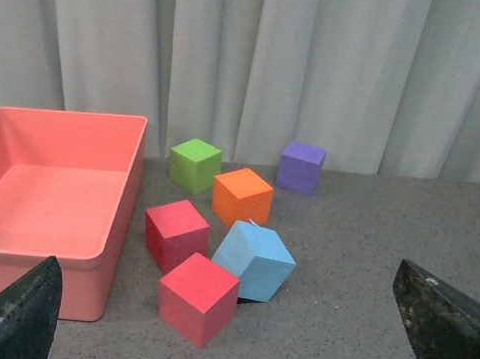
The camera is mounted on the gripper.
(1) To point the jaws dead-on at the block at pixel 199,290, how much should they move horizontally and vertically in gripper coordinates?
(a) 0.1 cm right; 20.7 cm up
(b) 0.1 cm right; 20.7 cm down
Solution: (b) 0.1 cm right; 20.7 cm down
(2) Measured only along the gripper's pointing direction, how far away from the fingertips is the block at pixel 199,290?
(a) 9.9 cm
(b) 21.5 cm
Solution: (b) 21.5 cm
